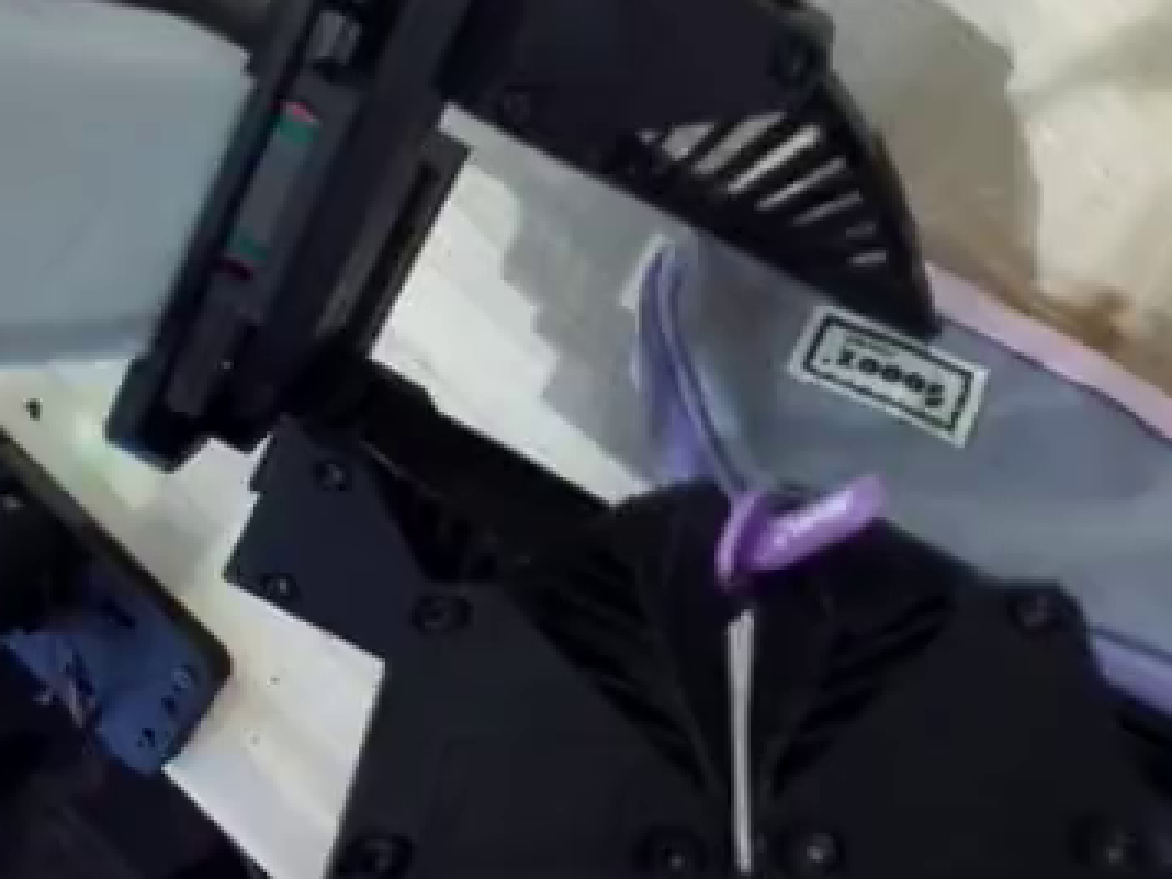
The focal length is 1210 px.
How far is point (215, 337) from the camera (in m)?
0.19
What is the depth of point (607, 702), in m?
0.13
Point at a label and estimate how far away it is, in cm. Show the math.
Position in the image: (857, 357)
Endpoints: (803, 337), (976, 409)
Size in the image = √((976 − 803)² + (409 − 337)²) = 187 px
Actual size ≈ 3.9 cm
Distance = focal length × actual size ÷ size in the image = 1210 × 3.9 ÷ 187 = 25.2 cm
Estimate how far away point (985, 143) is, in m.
0.31
